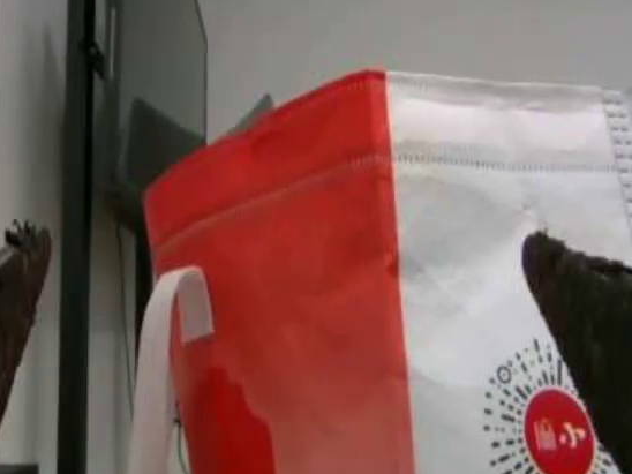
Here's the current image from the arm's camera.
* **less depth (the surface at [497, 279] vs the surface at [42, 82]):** The surface at [497, 279].
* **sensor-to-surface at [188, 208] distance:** 23 cm.
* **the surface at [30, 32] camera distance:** 97 cm.
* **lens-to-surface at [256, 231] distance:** 21 cm.
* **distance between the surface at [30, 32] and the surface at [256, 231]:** 95 cm.
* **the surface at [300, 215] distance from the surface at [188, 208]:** 6 cm.
